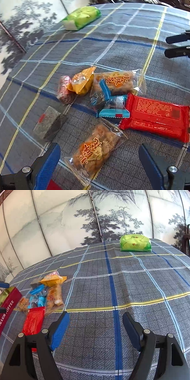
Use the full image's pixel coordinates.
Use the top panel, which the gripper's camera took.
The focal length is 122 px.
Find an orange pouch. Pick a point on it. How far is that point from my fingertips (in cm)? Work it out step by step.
Where the fingertips would meet: pixel (99, 144), depth ≈ 13.1 cm
Orange pouch: pixel (82, 82), depth ≈ 20.0 cm
Ahead = object depth − fingertip depth = 20.0 − 13.1 = 6.9 cm
Right of the fingertips ≈ -2.8 cm
Down from the fingertips ≈ -8.5 cm
Total distance = √(ahead² + right² + down²) = √(6.9² + (-2.8)² + (-8.5)²) = 11.3 cm
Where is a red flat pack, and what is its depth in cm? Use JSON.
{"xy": [157, 116], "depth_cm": 16.6}
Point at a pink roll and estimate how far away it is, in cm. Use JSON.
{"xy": [64, 89], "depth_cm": 21.5}
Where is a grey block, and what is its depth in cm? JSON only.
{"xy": [48, 123], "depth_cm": 20.0}
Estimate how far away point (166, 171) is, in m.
0.066
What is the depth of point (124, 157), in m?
0.168
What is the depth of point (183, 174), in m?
0.061
